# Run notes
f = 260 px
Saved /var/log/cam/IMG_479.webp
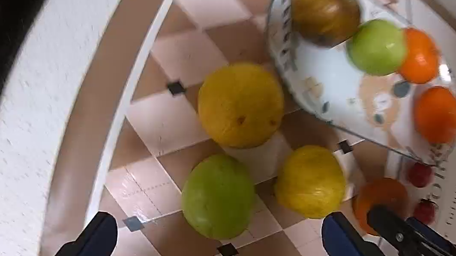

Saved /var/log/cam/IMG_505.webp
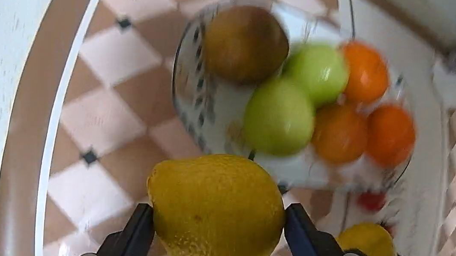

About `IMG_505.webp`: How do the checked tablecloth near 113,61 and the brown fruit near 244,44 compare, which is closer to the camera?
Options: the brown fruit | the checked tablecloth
the brown fruit
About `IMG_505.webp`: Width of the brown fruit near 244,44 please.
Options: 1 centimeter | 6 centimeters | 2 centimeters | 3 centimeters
6 centimeters
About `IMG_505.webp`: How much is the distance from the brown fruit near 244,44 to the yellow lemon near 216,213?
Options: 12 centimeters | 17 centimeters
12 centimeters
